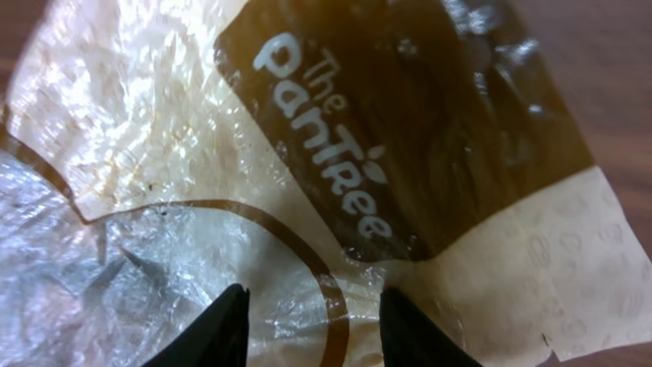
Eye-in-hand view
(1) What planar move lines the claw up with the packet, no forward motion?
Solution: Jog 0.1 centimeters to the left and 4.2 centimeters up.
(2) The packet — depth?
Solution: About 8.7 centimeters.
